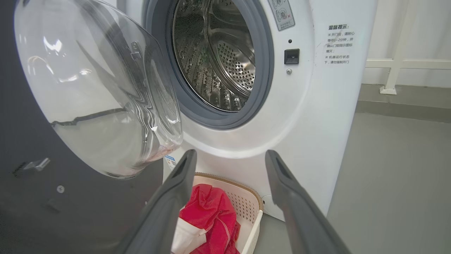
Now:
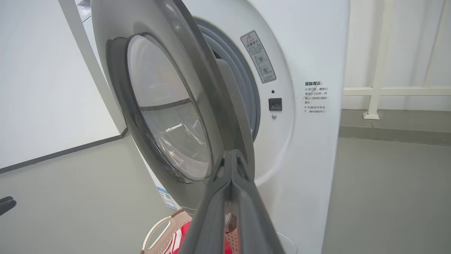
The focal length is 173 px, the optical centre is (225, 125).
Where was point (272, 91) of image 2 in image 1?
[289, 41]
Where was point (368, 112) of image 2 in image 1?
[385, 87]
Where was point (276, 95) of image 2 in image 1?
[294, 45]
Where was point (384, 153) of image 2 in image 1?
[398, 129]
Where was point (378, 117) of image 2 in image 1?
[396, 92]
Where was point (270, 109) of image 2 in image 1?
[285, 63]
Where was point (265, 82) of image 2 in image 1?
[282, 30]
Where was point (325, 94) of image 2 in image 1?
[351, 39]
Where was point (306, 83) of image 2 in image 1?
[329, 27]
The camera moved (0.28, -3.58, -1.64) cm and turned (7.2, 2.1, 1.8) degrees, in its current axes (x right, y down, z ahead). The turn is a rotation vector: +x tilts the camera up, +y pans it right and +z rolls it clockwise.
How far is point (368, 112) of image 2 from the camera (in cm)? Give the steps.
In image 1: (385, 87)
Lens distortion: too large to triangulate
Depth ≈ 81.4 cm
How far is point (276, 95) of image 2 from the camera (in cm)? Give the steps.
In image 1: (294, 45)
Lens distortion: small
Without the rotation = (294, 45) rotated by (-7.2, -2.1, -1.8) degrees = (282, 69)
Parallax in y = 69 - 95 = -26 px
Pixels from centre = 69 - 125 = -56 px
Depth = (focal length · move down - pixels from centre · move ahead) / parallax = (173 · (-3.58) - (-56) · (-1.64)) / (-26) = (-619.34 - 91.84) / (-26) = -711.18 / (-26) = 27.4 cm
